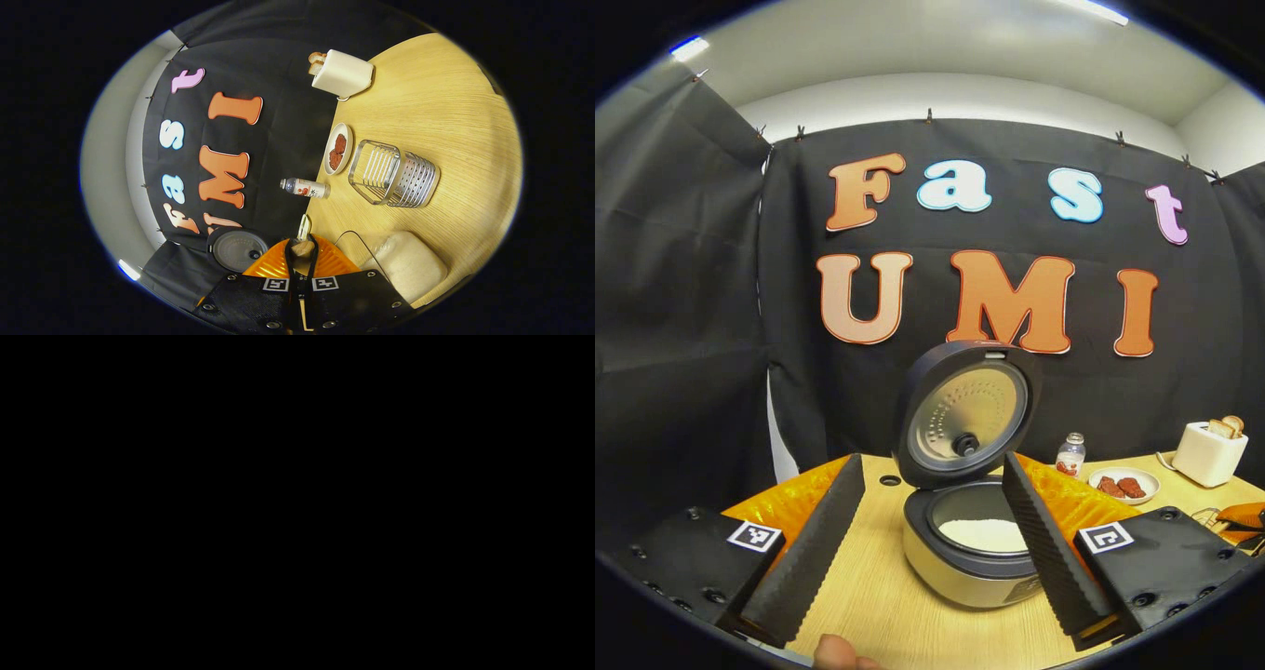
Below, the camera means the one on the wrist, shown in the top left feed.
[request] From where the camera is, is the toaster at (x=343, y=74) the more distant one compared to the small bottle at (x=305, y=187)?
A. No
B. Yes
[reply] A.
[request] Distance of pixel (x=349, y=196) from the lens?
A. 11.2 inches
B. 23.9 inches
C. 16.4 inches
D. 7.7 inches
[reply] C.
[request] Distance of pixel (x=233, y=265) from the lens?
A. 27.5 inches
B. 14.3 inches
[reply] B.
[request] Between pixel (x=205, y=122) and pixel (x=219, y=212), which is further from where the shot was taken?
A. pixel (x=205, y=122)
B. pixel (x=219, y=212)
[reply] B.
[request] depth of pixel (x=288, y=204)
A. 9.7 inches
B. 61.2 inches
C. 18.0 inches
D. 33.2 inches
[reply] D.
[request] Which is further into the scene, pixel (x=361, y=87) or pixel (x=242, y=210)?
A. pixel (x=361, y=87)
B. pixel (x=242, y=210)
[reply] B.
